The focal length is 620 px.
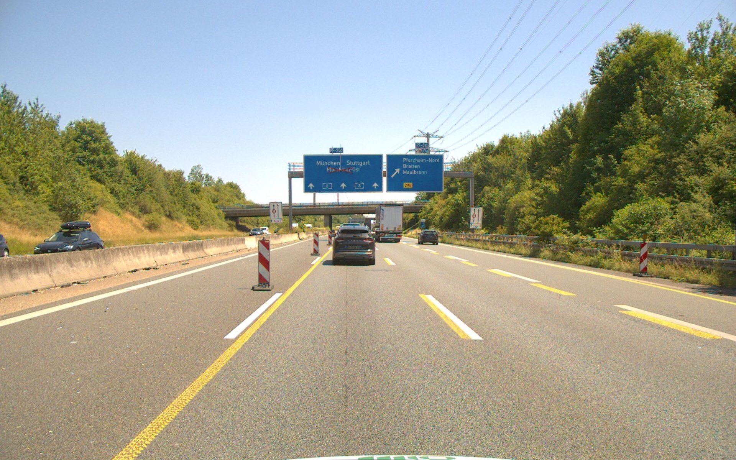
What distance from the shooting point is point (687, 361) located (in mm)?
7373

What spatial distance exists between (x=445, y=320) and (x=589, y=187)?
34226 mm

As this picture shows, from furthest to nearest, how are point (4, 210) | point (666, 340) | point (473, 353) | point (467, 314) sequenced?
point (4, 210) → point (467, 314) → point (666, 340) → point (473, 353)

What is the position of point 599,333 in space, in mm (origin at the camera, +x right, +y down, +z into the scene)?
(3401, 1537, 9329)

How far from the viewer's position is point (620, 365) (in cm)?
716

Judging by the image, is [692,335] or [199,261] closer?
[692,335]

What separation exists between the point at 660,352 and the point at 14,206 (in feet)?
205

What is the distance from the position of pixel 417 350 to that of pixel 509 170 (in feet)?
240

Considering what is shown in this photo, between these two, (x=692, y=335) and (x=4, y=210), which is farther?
(x=4, y=210)

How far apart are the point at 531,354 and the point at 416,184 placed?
215 feet

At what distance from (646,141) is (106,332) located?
3314 cm

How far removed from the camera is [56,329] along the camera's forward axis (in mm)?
9156

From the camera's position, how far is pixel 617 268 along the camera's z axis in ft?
83.8

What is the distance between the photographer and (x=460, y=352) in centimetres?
776

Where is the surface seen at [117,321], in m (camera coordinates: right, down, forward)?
(-4.10, 1.45, 9.89)

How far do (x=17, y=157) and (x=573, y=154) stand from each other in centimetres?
5401

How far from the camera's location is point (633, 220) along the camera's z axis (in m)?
27.5

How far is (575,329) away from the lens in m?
9.61

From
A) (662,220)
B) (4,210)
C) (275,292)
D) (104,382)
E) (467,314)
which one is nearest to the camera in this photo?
(104,382)

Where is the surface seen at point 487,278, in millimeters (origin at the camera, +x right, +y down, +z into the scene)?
(3612, 1581, 19719)

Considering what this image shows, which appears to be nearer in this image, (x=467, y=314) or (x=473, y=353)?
(x=473, y=353)

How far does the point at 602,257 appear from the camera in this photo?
27461mm

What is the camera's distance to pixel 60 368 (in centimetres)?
662
